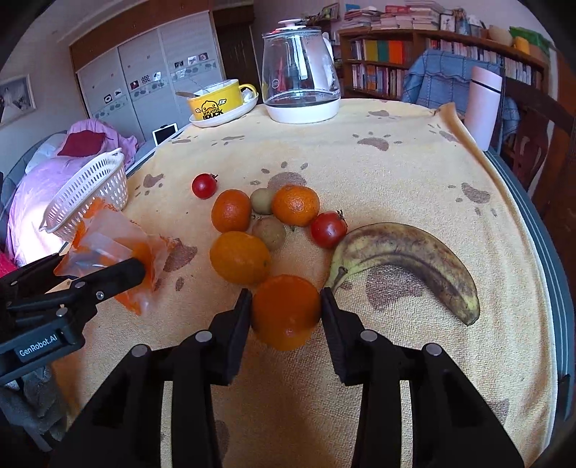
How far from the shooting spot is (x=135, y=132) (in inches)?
106.18

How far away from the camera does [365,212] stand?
194mm

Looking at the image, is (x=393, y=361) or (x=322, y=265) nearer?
(x=393, y=361)

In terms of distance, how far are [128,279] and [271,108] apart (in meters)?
0.375

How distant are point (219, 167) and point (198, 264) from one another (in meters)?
0.161

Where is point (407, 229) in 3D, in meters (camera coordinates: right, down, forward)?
(0.086, -0.006, 0.141)

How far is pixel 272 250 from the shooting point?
174mm

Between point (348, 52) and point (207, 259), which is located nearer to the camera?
point (207, 259)

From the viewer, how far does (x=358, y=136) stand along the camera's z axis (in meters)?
0.293

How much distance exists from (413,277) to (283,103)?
348mm

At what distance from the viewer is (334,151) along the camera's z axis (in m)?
0.272

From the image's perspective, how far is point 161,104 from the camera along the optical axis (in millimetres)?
2630

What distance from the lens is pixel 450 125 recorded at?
299mm

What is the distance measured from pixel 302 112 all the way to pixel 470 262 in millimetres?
342

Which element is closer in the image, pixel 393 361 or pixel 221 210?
pixel 393 361

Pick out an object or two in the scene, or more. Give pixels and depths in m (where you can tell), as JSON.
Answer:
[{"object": "pink tumbler", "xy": [484, 108]}, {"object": "bag", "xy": [107, 241], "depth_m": 0.114}, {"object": "plate", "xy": [225, 120], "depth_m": 0.429}, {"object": "white basket", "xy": [89, 191]}, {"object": "spotted banana", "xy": [406, 256], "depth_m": 0.135}, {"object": "glass kettle", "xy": [300, 68]}]

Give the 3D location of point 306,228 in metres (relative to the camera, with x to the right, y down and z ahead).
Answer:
(0.018, -0.008, 0.191)

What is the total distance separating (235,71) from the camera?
12.944 feet
